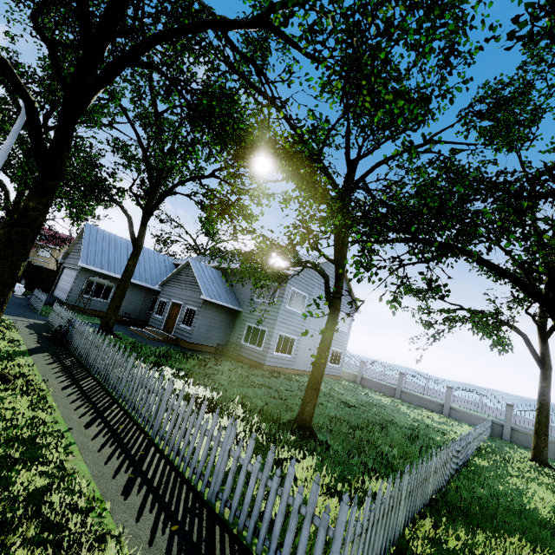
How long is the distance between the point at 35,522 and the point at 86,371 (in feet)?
20.1

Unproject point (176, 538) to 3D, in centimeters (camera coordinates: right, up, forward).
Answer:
(-120, -310, 329)

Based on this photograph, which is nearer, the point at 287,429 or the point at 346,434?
the point at 287,429

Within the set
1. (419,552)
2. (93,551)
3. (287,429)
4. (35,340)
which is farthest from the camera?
(35,340)

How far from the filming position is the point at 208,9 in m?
9.75

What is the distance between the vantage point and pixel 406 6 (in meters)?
5.36

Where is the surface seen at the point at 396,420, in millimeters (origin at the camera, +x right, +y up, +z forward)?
(5700, -6819, 13266)

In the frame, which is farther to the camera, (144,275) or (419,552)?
(144,275)

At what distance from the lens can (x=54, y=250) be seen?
51219mm

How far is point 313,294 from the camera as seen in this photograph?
20031 mm

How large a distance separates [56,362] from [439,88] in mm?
13253

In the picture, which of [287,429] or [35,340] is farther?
[35,340]

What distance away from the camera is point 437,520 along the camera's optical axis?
17.4ft

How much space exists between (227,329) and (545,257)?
17820 millimetres

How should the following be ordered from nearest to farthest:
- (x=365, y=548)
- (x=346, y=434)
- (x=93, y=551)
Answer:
(x=93, y=551)
(x=365, y=548)
(x=346, y=434)

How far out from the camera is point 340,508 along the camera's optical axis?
9.91 ft

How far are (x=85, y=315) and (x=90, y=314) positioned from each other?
194 cm

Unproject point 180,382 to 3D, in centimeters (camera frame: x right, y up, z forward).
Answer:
(-314, -342, 902)

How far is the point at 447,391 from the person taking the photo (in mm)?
20078

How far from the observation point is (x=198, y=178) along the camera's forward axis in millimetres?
13016

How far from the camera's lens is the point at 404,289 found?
485cm

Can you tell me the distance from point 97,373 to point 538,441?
19.3 metres

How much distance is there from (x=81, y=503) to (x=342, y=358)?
2244 cm
